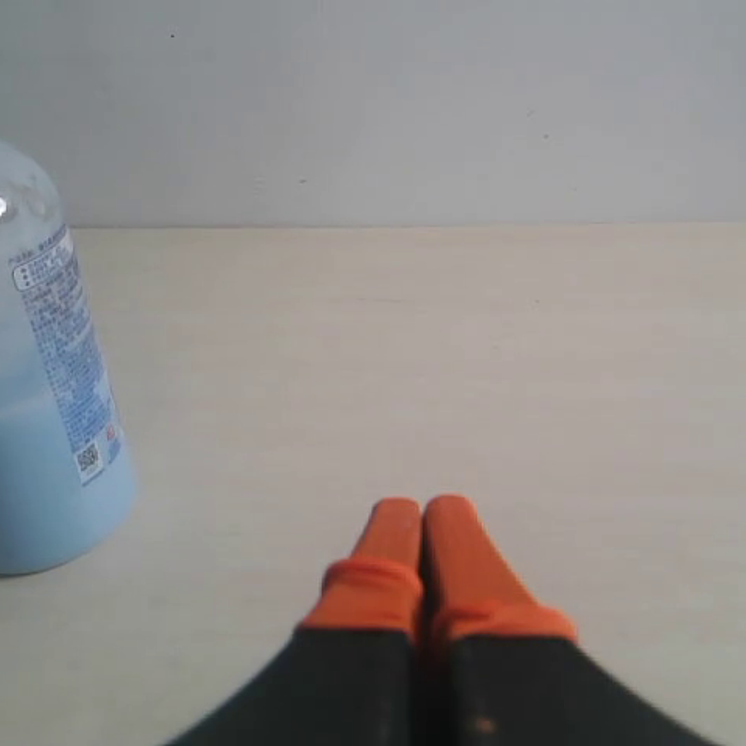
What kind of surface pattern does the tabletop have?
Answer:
It has a faint, pale wood-like grain running across it.
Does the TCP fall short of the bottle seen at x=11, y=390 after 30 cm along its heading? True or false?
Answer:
false
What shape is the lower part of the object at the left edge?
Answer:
Round, like a cylinder
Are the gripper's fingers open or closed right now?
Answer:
The gripper looks closed, with its two orange fingertips pressed close together.
